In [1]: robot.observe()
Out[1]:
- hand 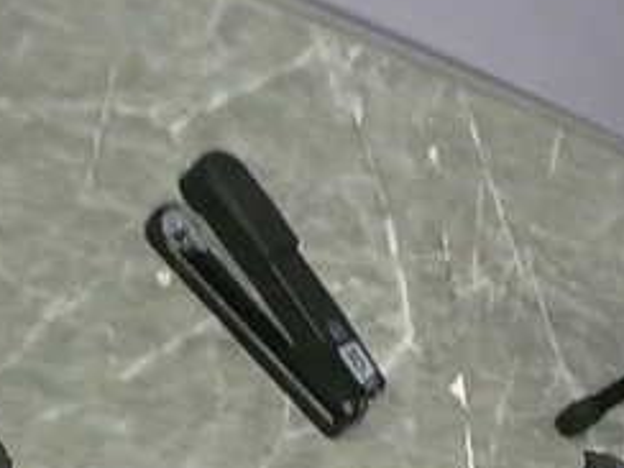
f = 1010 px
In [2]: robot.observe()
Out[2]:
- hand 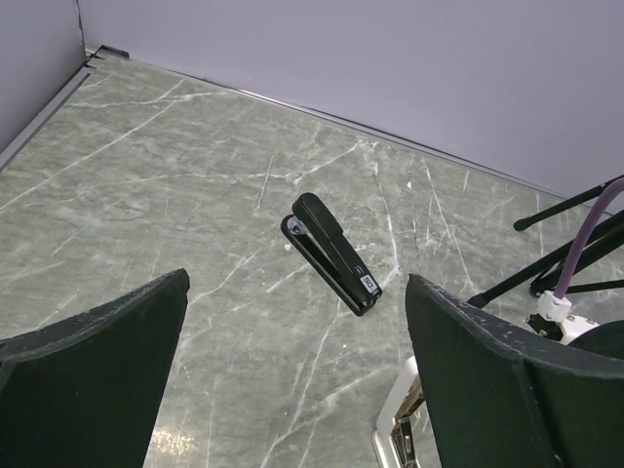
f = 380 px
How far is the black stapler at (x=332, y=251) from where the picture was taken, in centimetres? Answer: 43
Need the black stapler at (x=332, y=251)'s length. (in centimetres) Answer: 14
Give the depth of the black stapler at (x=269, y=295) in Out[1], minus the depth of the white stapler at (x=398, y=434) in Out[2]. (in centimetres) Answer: 16
